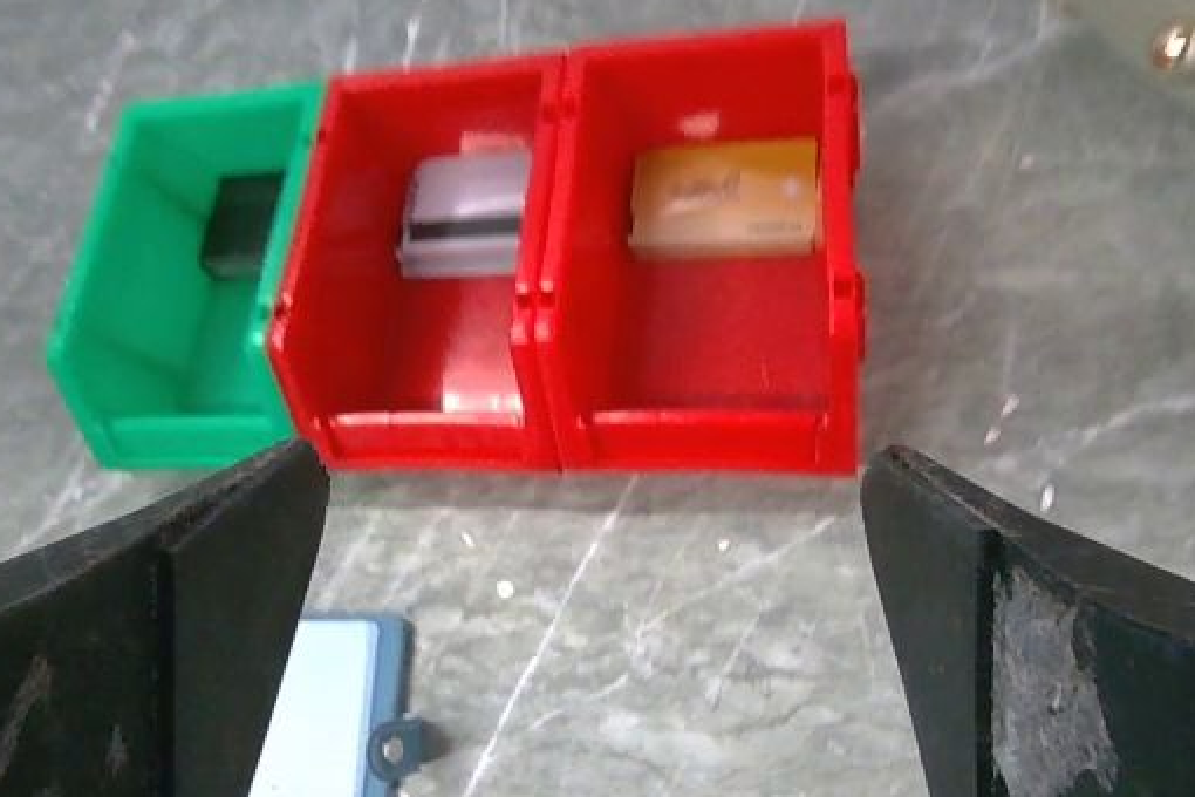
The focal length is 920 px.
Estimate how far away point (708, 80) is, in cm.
41.1
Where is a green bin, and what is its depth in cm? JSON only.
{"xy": [158, 366], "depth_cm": 47.4}
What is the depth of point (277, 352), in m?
0.39
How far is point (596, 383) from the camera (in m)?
0.39
